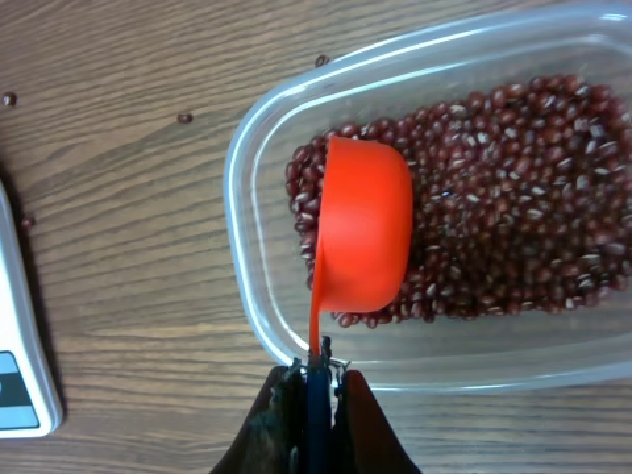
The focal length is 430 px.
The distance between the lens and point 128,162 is 257 mm.
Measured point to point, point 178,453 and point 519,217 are 240 mm apart.
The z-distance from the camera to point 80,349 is 282 mm.
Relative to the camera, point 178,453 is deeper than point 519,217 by 96 mm.
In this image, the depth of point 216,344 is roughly 251 mm.
